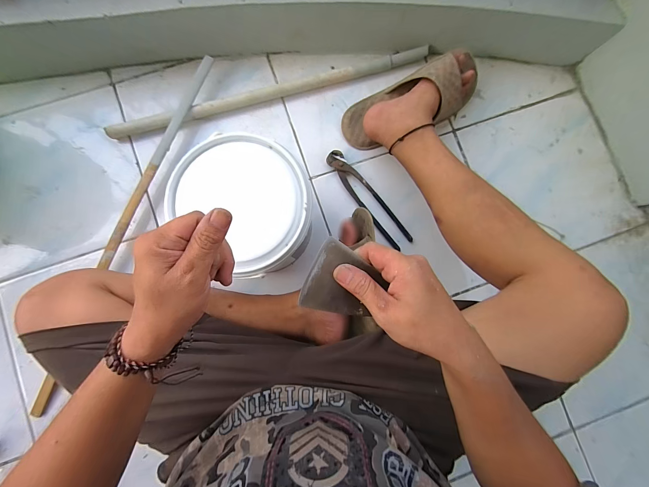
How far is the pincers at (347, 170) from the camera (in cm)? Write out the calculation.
Endpoints: (334, 149), (410, 242)
True size ≈ 22.6 cm
Size in pixels = sqrt((410 - 334)^2 + (242 - 149)^2) = 120 px
Focal length ≈ 280 px
Distance = focal length * true size / size in pixels = 280 * 22.6 / 120 = 52.7 cm
